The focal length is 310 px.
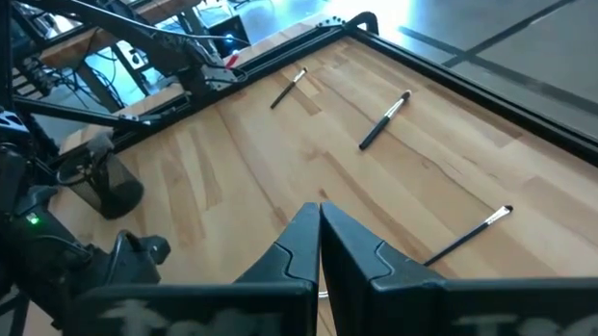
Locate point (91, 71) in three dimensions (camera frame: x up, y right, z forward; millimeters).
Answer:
(468, -1005, 1485)

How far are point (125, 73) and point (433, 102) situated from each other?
282.2cm

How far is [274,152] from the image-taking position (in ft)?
1.731

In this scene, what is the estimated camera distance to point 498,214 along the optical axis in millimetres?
357

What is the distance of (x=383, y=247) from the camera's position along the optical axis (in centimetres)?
7.2

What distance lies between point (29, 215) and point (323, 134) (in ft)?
1.281

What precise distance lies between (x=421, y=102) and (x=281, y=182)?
264 mm

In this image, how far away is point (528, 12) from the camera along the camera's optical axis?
82.23 inches

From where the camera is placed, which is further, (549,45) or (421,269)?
(549,45)

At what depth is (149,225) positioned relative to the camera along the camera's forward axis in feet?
1.609

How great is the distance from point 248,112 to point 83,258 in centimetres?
40.6

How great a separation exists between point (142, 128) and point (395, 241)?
550mm

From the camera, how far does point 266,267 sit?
63 millimetres

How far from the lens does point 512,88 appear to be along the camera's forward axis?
1666 mm

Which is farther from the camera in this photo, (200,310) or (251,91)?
(251,91)

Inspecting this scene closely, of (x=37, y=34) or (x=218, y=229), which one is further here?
(x=37, y=34)

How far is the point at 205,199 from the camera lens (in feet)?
1.631

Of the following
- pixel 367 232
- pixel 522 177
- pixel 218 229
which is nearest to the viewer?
pixel 367 232

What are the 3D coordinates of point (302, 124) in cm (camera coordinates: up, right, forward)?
(7.7, 0.7, 55.7)

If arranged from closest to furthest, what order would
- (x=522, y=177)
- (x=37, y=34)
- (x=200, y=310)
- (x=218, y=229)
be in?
1. (x=200, y=310)
2. (x=522, y=177)
3. (x=218, y=229)
4. (x=37, y=34)

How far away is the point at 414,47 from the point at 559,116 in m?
1.002

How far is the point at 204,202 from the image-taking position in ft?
1.617

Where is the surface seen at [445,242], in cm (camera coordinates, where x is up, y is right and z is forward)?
(-8.3, 16.5, 35.5)
